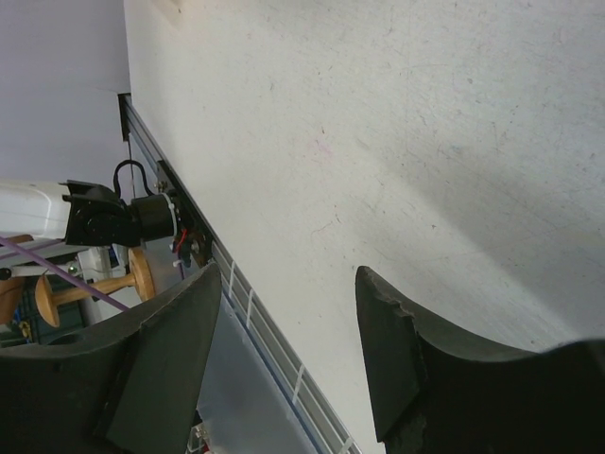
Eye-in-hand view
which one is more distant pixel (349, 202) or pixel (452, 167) pixel (349, 202)
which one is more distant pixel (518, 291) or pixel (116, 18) pixel (116, 18)
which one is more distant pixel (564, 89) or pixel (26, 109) pixel (26, 109)
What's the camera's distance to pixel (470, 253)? 16.8 cm
